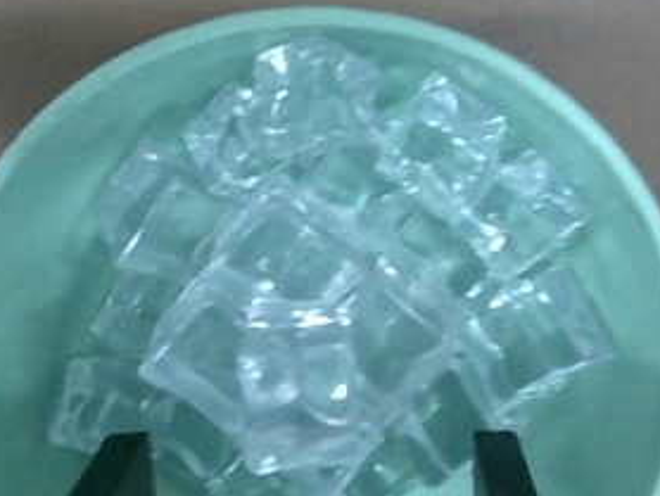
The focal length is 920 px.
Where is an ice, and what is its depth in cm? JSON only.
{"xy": [525, 214], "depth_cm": 17.8}
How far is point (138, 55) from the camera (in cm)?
14.8
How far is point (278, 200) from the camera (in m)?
0.179
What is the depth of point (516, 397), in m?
0.184
